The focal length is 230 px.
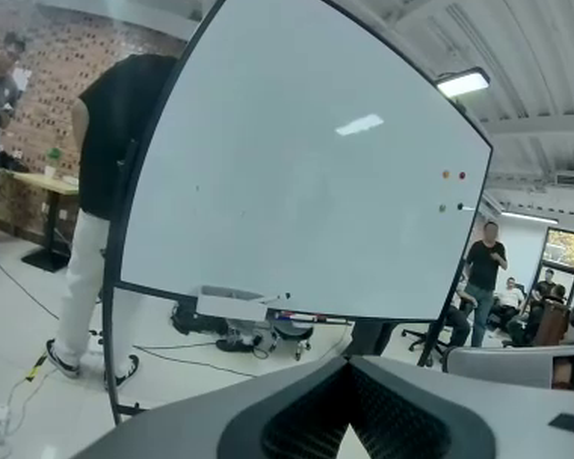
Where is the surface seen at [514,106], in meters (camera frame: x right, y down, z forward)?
(2.372, -1.464, 1.543)

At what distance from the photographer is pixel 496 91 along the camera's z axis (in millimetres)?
1545

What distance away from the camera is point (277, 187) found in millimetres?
579

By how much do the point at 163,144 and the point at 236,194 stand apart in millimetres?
201

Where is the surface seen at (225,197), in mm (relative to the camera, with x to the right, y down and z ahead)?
(-145, -76, 553)

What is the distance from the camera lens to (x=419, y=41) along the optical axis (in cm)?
155.7

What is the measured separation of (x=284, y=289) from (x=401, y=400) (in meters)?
0.580

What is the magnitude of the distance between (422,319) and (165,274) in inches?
37.16

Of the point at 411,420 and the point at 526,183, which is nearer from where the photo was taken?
the point at 411,420

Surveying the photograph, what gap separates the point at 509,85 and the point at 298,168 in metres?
2.589

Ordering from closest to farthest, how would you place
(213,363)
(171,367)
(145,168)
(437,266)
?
(145,168) < (437,266) < (171,367) < (213,363)

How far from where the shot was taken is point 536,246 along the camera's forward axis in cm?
303.2

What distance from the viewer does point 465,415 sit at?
1.51 inches

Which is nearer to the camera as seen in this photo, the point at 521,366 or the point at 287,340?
the point at 521,366

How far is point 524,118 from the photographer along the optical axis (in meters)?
1.554

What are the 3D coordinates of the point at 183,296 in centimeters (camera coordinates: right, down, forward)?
(-26.1, 16.1, 56.0)

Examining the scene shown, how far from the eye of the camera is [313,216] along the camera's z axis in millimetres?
613

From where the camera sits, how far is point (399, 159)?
0.652 metres

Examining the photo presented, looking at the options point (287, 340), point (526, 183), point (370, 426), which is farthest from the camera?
point (526, 183)

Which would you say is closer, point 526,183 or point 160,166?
point 160,166

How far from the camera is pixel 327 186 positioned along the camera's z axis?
0.609 m

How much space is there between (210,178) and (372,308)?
2.086 feet

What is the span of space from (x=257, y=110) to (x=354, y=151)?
0.915ft
